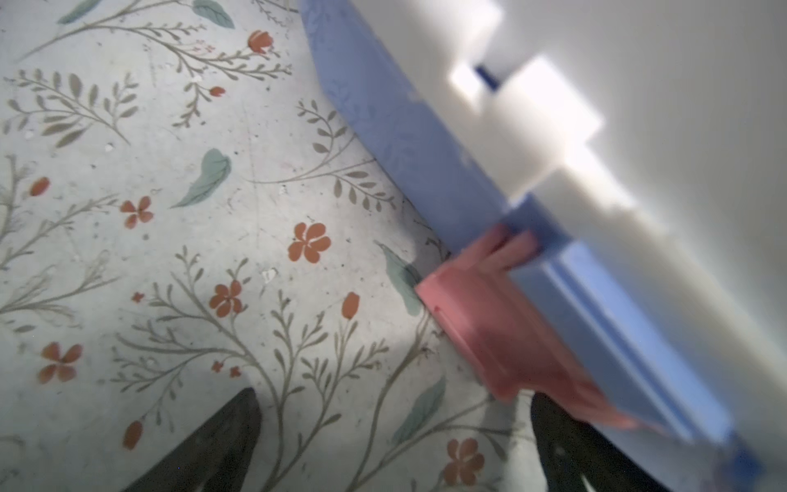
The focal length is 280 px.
Operator: Any pink latch in view? Return a boolean.
Robot: true
